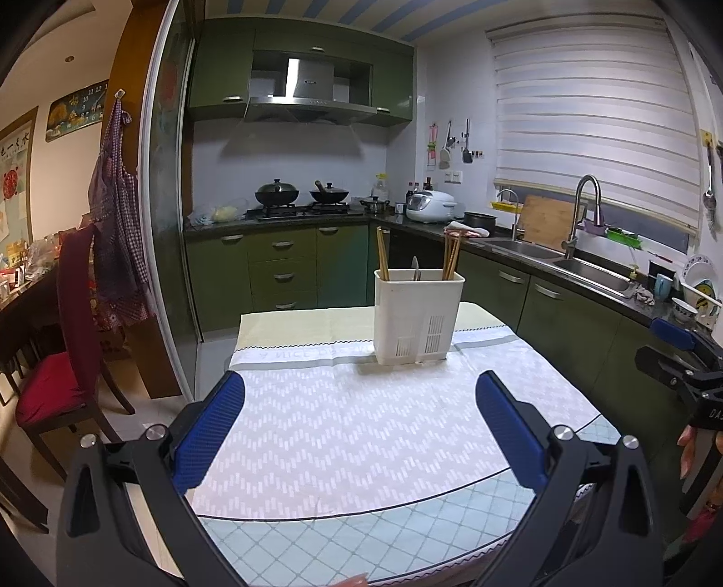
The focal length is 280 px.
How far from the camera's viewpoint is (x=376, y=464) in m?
0.290

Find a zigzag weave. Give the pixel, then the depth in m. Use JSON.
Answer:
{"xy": [344, 434], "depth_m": 0.333}

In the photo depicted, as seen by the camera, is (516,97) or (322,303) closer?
(516,97)

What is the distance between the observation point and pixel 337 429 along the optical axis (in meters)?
0.342

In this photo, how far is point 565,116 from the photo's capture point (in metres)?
1.037

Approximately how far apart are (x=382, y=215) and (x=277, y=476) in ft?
6.577

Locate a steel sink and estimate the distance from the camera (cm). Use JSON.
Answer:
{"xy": [585, 266], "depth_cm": 98.1}

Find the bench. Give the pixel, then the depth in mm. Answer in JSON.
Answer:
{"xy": [317, 511], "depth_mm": 224}

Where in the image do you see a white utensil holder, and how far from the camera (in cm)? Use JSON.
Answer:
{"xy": [418, 316], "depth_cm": 44.9}

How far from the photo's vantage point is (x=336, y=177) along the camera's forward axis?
2.328 m

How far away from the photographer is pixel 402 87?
1867 mm

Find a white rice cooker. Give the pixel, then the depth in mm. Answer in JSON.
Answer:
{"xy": [429, 206], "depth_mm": 1660}

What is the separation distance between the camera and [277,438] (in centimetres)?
31.7

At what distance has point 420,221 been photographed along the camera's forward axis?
1.718 metres

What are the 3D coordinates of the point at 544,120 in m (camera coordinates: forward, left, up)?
(1.177, -1.112, 1.053)

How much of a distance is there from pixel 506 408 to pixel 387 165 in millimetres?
2692

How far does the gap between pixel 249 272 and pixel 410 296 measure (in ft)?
5.103

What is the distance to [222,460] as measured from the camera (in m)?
0.270

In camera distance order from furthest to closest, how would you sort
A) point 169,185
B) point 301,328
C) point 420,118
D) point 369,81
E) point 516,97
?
point 420,118
point 369,81
point 516,97
point 169,185
point 301,328

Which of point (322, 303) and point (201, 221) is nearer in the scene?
point (201, 221)

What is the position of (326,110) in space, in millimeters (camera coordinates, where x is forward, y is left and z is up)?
(1744, 253, 1356)

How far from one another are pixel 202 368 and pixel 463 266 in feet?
5.238
